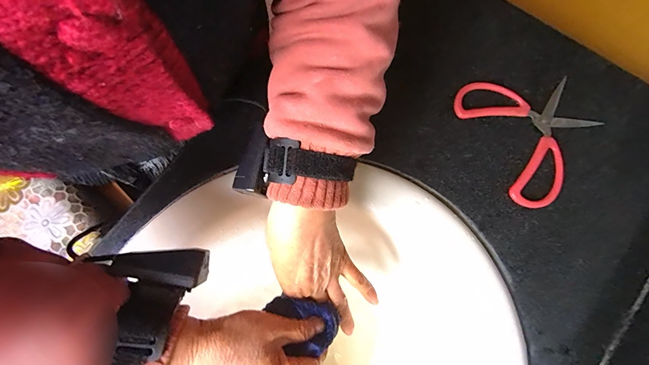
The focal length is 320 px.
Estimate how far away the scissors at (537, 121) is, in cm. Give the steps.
Edge pixels: (470, 82), (549, 204)
True size parallel to the image plane ≈ 16.7 cm
Apparent size = √((549 - 470)² + (204 - 82)²) = 145 px
Depth = focal length · true size / apparent size = 320 · 16.7 / 145 = 36.9 cm
